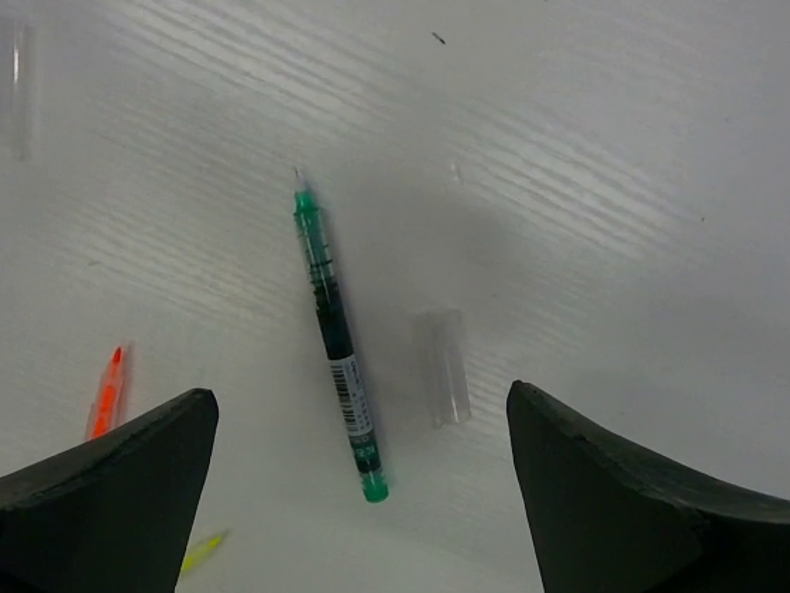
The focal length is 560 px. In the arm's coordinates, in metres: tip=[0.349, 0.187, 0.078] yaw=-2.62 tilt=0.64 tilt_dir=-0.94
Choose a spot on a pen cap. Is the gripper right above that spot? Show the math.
Pen cap: pixel (436, 328)
Spot straight below the gripper: (378, 345)
Error right in the picture ≈ 0.020 m
Error up in the picture ≈ 0.006 m
Picture right, in the arm's axes = (cos(yaw), sin(yaw)) = (cos(-2.62), sin(-2.62)) = (-0.867, -0.498)
Picture up, in the arm's axes = (-sin(yaw), cos(yaw)) = (0.498, -0.867)
Move = error right · picture right + error up · picture up = 0.020 · (-0.867, -0.498) + 0.006 · (0.498, -0.867) = (-0.014, -0.015) m
New position = tip + move = (0.349, 0.187) + (-0.014, -0.015) = (0.335, 0.172) m
Distance to move = √((-0.014)² + (-0.015)²) = 0.021 m
Lined up (within 0.02 m)? 0.021 ≥ 0.02, so no
